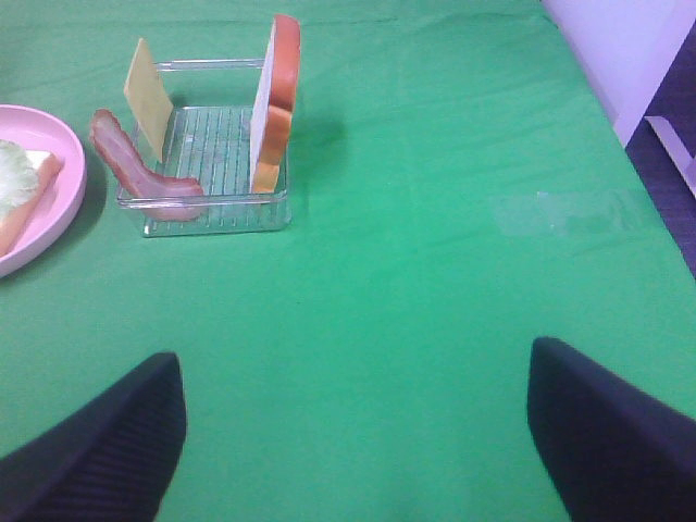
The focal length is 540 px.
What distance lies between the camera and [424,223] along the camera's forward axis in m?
0.468

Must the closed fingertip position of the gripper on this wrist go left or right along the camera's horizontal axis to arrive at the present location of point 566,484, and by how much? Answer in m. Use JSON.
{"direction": "right", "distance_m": 0.042}

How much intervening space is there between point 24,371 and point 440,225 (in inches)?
13.03

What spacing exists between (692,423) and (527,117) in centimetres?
52.1

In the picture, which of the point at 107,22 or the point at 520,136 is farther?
the point at 107,22

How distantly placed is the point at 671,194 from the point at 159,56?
4.656 feet

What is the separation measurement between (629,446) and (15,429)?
379 millimetres

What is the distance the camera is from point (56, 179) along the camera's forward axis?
483mm

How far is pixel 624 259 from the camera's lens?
1.470ft

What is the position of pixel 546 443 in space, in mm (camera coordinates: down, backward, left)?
(41, -112, -41)

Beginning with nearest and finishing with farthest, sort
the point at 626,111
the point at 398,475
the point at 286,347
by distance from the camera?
1. the point at 398,475
2. the point at 286,347
3. the point at 626,111

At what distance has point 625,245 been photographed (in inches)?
18.03

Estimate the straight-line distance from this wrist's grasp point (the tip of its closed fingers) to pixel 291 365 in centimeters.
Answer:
27.0

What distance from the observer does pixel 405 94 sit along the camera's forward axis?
0.583 metres

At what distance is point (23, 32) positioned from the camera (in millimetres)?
638

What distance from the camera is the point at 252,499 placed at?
0.327 m

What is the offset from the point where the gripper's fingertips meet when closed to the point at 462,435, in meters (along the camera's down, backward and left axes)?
(0.094, -0.234, -0.074)

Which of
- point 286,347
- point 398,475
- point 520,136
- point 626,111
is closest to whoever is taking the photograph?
point 398,475

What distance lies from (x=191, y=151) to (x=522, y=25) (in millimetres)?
432

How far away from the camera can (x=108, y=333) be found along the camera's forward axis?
0.395 meters

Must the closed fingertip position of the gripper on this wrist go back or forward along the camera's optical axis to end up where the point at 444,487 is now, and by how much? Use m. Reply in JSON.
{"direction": "forward", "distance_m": 0.213}

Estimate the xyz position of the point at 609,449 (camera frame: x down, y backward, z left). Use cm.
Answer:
(3.4, -8.9, -4.2)

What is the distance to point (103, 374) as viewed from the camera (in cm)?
37.5

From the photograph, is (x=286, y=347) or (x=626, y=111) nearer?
(x=286, y=347)

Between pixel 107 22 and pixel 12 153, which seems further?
pixel 107 22

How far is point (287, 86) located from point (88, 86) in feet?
0.961

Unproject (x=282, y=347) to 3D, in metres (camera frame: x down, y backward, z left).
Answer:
(0.076, -0.390, 0.047)
